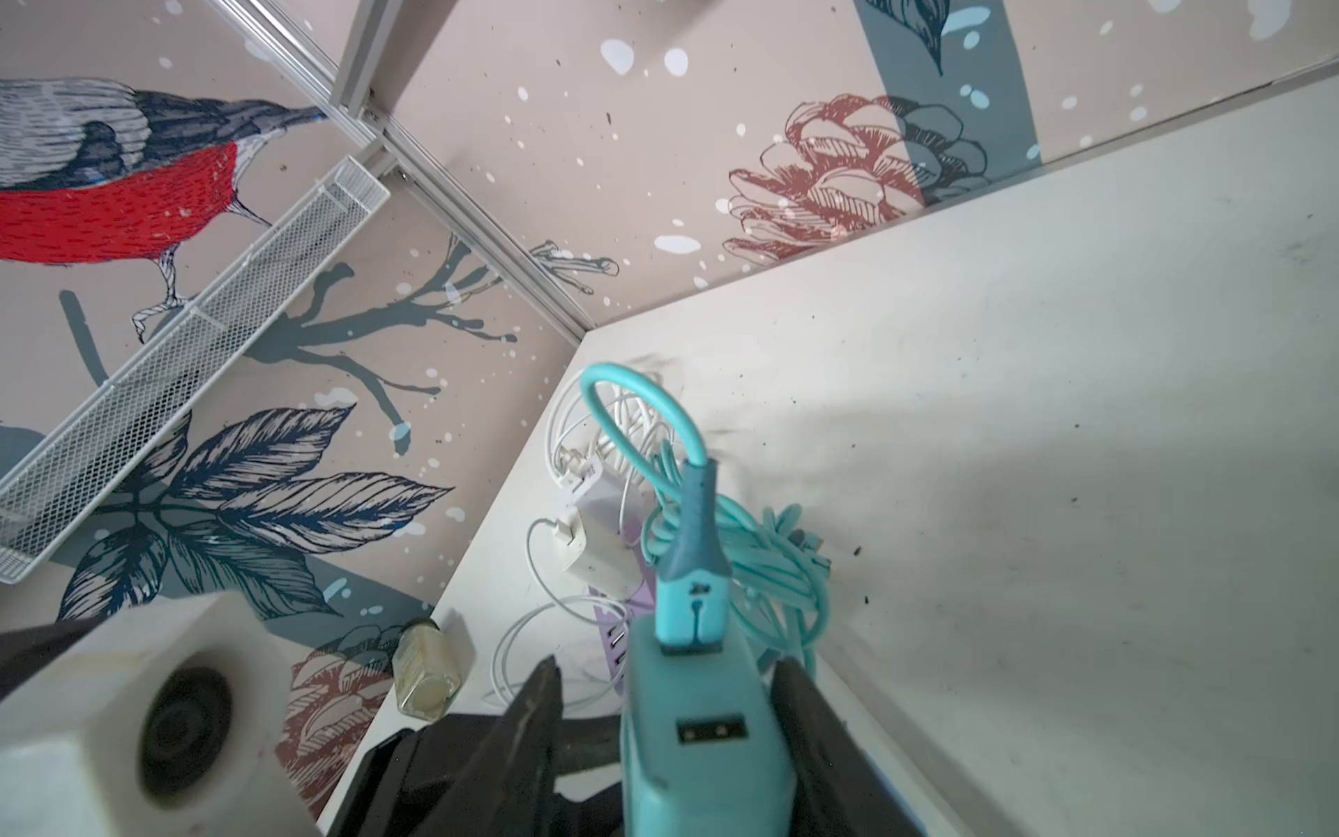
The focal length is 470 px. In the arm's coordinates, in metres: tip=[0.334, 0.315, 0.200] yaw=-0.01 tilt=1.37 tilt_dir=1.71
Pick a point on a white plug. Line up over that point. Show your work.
White plug: at (594, 552)
Going straight down, the gripper lands at: (668, 681)
Offset right in the image ≈ -0.141 m
Offset up in the image ≈ 0.143 m
Image right, in the arm's axes = (cos(yaw), sin(yaw)) = (cos(-0.01), sin(-0.01)) = (1.000, -0.010)
Image up, in the arm's axes = (-sin(yaw), cos(yaw)) = (0.010, 1.000)
Move = offset right × image right + offset up × image up = -0.141 × (1.000, -0.010) + 0.143 × (0.010, 1.000) = (-0.140, 0.144) m
Goal = tip + move = (0.334, 0.315) + (-0.140, 0.144) = (0.194, 0.459) m
Distance to move = √((-0.140)² + 0.144²) = 0.201 m
Lined up before the move (within 0.02 m)? 0.201 ≥ 0.02, so no
